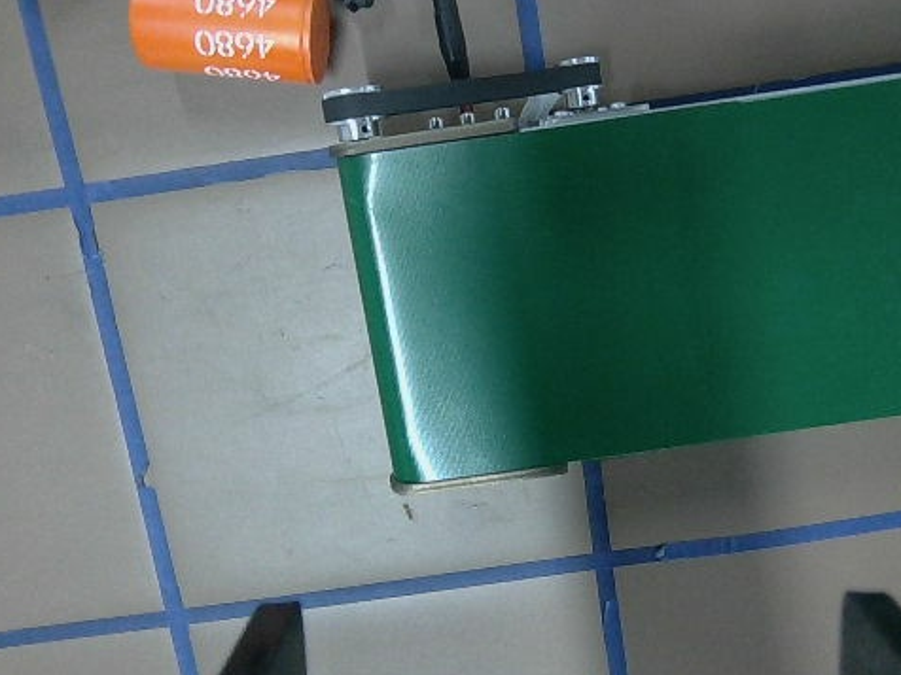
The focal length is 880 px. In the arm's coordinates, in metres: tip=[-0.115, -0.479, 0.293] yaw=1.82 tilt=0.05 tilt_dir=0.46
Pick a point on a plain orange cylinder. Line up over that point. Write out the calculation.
Plain orange cylinder: pixel (209, 23)
Where the gripper would land: (523, 349)
Error right in the image ~ -0.134 m
Error up in the image ~ 0.146 m
Image right, in the arm's axes = (cos(yaw), sin(yaw)) = (cos(1.82), sin(1.82)) = (-0.247, 0.969)
Image up, in the arm's axes = (-sin(yaw), cos(yaw)) = (-0.969, -0.247)
Move = error right * image right + error up * image up = -0.134 * (-0.247, 0.969) + 0.146 * (-0.969, -0.247) = (-0.108, -0.166) m
Target = tip + move = (-0.115, -0.479) + (-0.108, -0.166) = (-0.223, -0.645) m
Distance to move = sqrt((-0.108)**2 + (-0.166)**2) = 0.198 m
Lined up already (within 0.02 m)? 0.198 >= 0.02, so no
